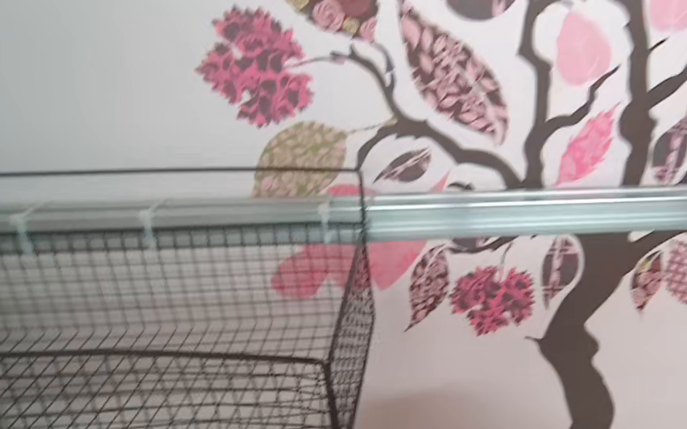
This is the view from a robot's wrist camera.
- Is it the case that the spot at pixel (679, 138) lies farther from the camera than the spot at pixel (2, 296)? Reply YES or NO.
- NO
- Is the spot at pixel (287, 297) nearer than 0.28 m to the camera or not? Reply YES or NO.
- NO
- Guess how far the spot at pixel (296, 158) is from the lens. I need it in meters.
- 0.485 m
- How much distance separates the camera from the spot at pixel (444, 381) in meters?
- 0.577 m
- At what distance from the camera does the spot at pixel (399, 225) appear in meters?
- 0.467 m
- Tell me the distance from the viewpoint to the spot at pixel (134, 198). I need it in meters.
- 0.519 m
